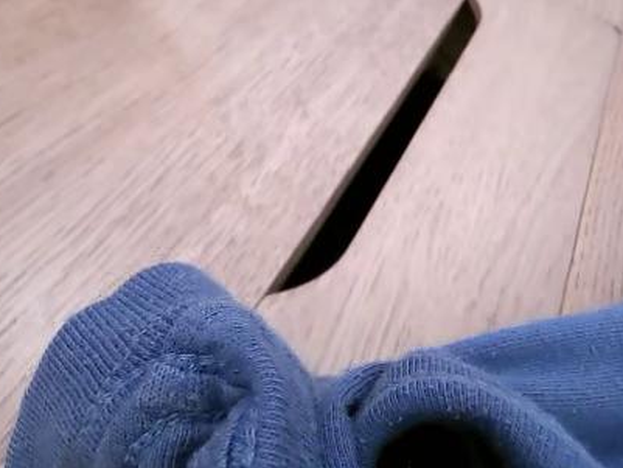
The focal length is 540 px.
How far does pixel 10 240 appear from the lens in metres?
0.145

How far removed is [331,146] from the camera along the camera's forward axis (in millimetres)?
193

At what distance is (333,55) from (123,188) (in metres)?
0.106

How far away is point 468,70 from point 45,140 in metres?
0.172

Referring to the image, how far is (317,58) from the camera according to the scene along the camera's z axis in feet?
0.717

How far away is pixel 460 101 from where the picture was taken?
225 millimetres

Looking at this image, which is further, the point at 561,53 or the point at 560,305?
the point at 561,53

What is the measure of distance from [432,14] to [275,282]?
170 millimetres

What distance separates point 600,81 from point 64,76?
238 mm

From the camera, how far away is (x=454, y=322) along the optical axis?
16.3 cm

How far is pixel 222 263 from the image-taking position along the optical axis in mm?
156

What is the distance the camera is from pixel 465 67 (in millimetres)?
240

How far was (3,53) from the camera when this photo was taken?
18.0 centimetres

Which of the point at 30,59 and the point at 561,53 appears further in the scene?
the point at 561,53

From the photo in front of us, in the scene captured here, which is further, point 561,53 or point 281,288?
point 561,53

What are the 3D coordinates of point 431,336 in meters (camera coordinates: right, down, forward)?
(0.036, 0.031, 0.159)

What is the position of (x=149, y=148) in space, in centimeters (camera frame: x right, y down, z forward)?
(-5.0, -2.7, 17.3)

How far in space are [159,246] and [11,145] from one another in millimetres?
52

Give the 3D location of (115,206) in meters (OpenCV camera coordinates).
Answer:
(-0.056, -0.008, 0.159)

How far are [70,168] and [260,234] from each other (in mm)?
57

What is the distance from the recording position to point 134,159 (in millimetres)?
169
